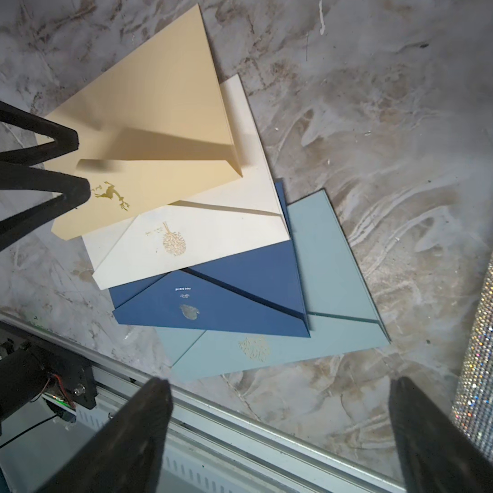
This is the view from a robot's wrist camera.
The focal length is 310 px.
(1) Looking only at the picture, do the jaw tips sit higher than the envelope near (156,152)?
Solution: No.
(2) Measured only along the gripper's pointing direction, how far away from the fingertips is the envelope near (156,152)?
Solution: 7.0 inches forward.
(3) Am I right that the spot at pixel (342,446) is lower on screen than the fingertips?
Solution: Yes.
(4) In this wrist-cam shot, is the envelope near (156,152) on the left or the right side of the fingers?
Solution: Easy: left.
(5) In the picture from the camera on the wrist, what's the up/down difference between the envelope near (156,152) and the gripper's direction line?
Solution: The envelope near (156,152) is 0.9 inches up.
